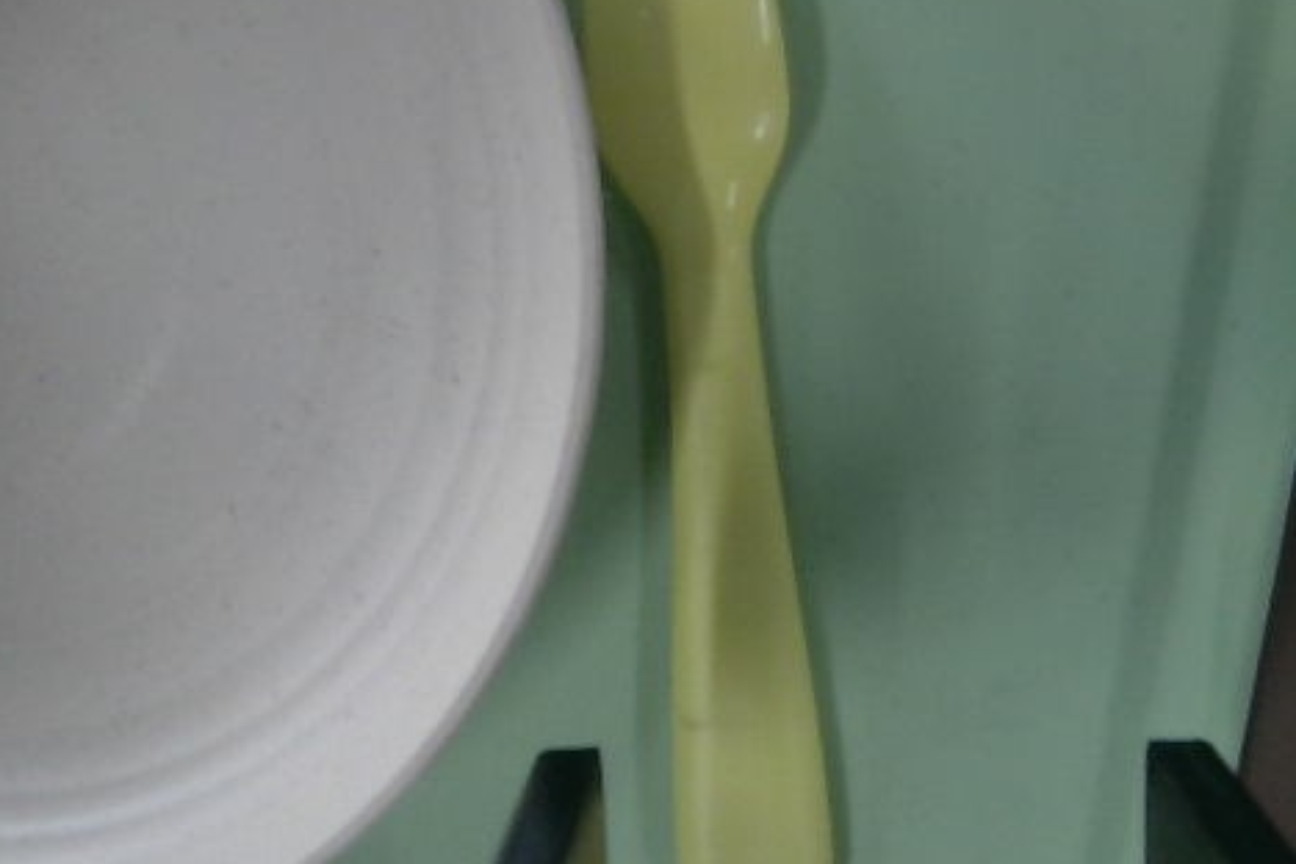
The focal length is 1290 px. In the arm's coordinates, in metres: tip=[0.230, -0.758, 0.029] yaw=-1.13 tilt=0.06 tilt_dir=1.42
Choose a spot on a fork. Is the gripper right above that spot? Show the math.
Fork: at (688, 73)
Going straight down, the gripper lands at: (869, 735)
Gap right in the picture ≈ -0.023 m
Gap up in the picture ≈ 0.093 m
Picture right, in the arm's axes = (cos(yaw), sin(yaw)) = (cos(-1.13), sin(-1.13)) = (0.427, -0.904)
Picture up, in the arm's axes = (-sin(yaw), cos(yaw)) = (0.904, 0.427)
Move = gap right × picture right + gap up × picture up = -0.023 × (0.427, -0.904) + 0.093 × (0.904, 0.427) = (0.074, 0.061) m
Goal = tip + move = (0.230, -0.758) + (0.074, 0.061) = (0.304, -0.697) m
Length of the move = √(0.074² + 0.061²) = 0.096 m
Lined up (within 0.02 m)? 0.096 ≥ 0.02, so no
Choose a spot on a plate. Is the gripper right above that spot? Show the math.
Plate: at (245, 184)
Going straight down, the gripper lands at: (869, 735)
Gap right in the picture ≈ -0.083 m
Gap up in the picture ≈ 0.080 m
Picture right, in the arm's axes = (cos(yaw), sin(yaw)) = (cos(-1.13), sin(-1.13)) = (0.427, -0.904)
Picture up, in the arm's axes = (-sin(yaw), cos(yaw)) = (0.904, 0.427)
Move = gap right × picture right + gap up × picture up = -0.083 × (0.427, -0.904) + 0.080 × (0.904, 0.427) = (0.037, 0.109) m
Goal = tip + move = (0.230, -0.758) + (0.037, 0.109) = (0.267, -0.649) m
Length of the move = √(0.037² + 0.109²) = 0.115 m
Lined up (within 0.02 m)? 0.115 ≥ 0.02, so no
